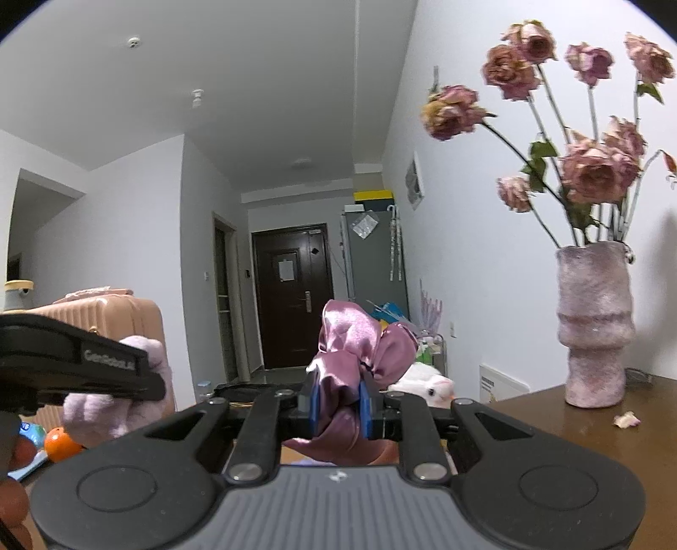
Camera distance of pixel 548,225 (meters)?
0.718m

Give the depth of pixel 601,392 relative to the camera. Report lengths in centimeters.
32.2cm

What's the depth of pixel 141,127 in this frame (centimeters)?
212.5cm

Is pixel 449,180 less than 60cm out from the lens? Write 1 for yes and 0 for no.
0

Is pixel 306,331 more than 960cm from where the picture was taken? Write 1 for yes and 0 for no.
0

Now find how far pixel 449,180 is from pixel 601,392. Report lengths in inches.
54.0in

